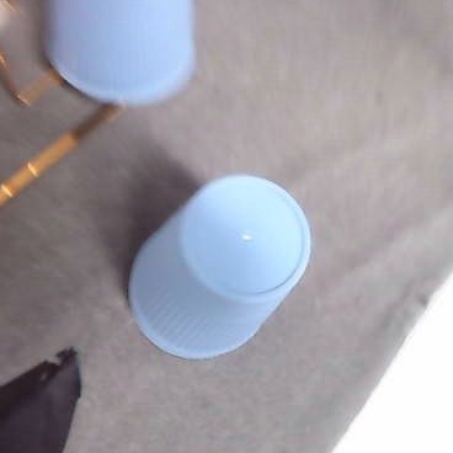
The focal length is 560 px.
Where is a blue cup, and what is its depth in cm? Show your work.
Position in the image: (120, 24)
Edge pixels: (48, 18), (191, 18)
Apparent size = 191 − 48 = 143 px
Real size ≈ 7.7 cm
Depth = focal length × real size / apparent size = 560 × 7.7 / 143 = 30.2 cm
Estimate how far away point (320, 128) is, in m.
0.416
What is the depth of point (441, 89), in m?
0.461
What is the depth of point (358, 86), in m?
0.438
